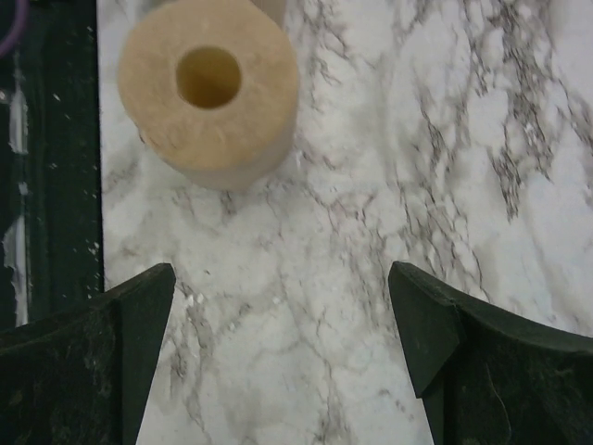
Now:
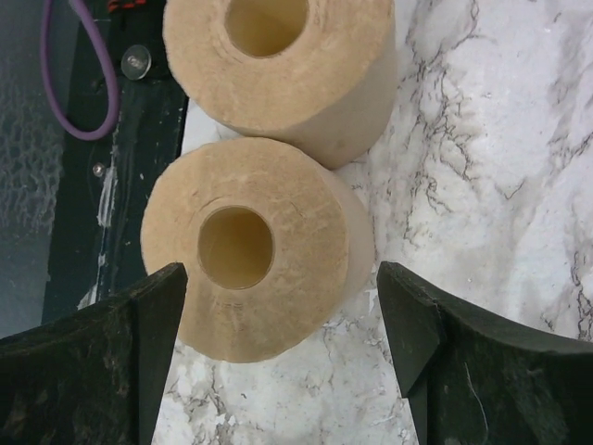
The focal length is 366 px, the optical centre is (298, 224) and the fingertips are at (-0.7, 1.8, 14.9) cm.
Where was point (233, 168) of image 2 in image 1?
[195, 17]
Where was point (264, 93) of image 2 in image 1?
out of view
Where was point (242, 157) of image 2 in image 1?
[202, 7]
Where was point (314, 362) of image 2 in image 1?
[263, 222]
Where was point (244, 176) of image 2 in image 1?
[206, 22]
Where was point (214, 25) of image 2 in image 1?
out of view
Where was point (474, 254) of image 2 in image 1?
[361, 109]
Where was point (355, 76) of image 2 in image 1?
out of view
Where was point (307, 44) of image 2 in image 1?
out of view
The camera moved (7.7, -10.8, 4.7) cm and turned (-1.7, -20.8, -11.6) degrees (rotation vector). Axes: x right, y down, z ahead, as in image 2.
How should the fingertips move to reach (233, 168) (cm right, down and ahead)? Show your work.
Match in image 1: (195, 17)
Lens distortion: small
Without the rotation = (195, 17) rotated by (1.7, 20.8, 11.6) degrees = (374, 2)
Parallax in y = 2 - 168 = -166 px
Pixels from centre = 2 - 224 = -222 px
Depth = (focal length * move down - pixels from centre * move ahead) / parallax = (366 * (-10.8) - (-222) * 4.7) / (-166) = (-3952.8 - (-1043.4)) / (-166) = -2909.4 / (-166) = 17.5 cm
Right of the camera = (x - centre x) * depth / focal length = (233 - 298) * 17.5 / 366 = -3.1 cm
Down from the camera = (y - centre y) * depth / focal length = (168 - 224) * 17.5 / 366 = -2.7 cm
From the fingertips = (right, down, depth) - fingertips = (-3.1, -2.7, 17.5) - (-0.7, 1.8, 14.9) = (-2.4, -4.5, 2.6) cm
Would the fingertips close on that exact spot? no
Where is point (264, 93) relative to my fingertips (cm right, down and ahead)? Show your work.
Match in image 1: out of view, so can't triangulate
Estimated depth: about 16.9 cm
Right of the camera = (x - centre x) * depth / focal length = (264 - 298) * 16.9 / 366 = -1.6 cm
Down from the camera = (y - centre y) * depth / focal length = (93 - 224) * 16.9 / 366 = -6.0 cm
From the fingertips = (right, down, depth) - fingertips = (-1.6, -6.0, 16.9) - (-0.7, 1.8, 14.9) = (-0.9, -7.8, 2.0) cm
Would the fingertips close on that exact spot? no
